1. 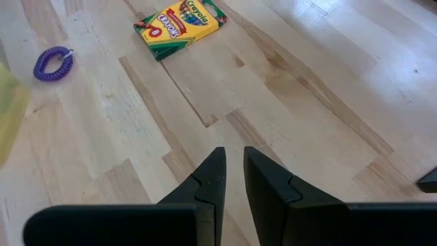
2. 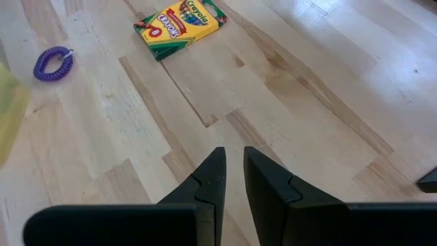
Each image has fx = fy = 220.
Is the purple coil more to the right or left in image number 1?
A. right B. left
B
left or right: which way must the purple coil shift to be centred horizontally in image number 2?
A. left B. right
B
